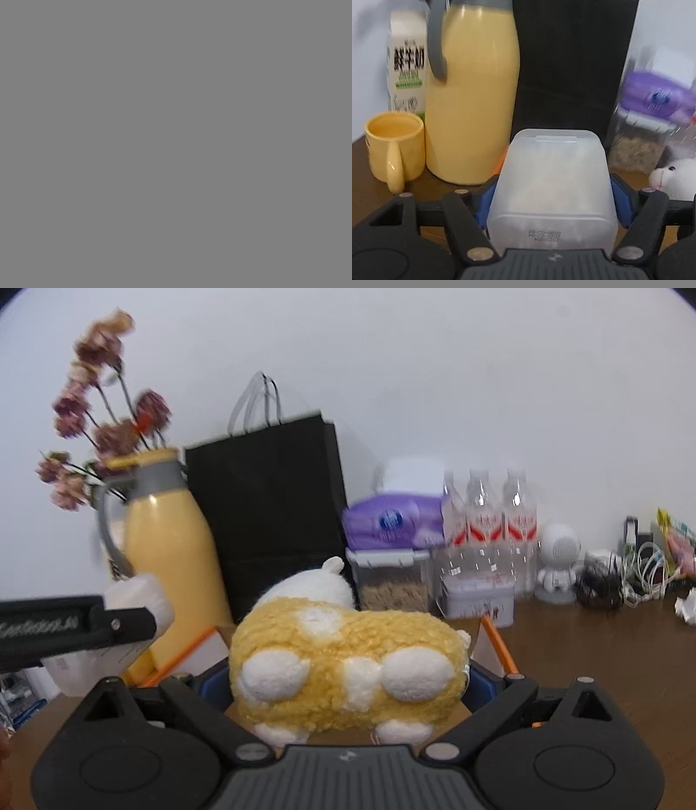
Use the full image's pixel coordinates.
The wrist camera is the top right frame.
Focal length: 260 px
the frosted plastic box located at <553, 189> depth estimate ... 11.3 centimeters
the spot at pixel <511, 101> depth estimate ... 37.6 centimeters
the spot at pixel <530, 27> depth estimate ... 42.2 centimeters
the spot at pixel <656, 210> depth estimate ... 8.2 centimeters
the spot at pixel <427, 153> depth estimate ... 38.5 centimeters
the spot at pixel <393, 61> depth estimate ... 39.5 centimeters
